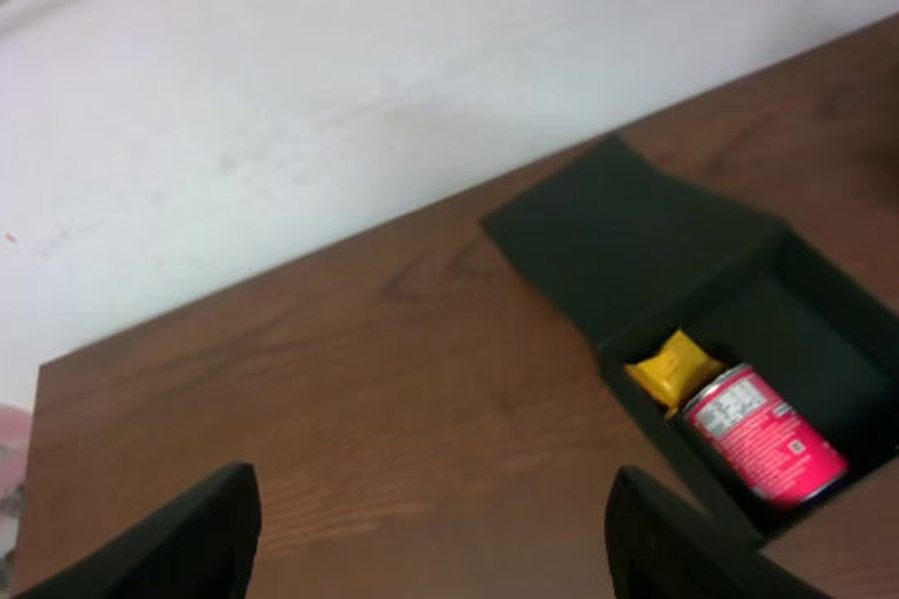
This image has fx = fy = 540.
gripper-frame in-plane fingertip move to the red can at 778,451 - Right: 26.3 cm and down: 20.7 cm.
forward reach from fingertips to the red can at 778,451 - 24.1 cm.
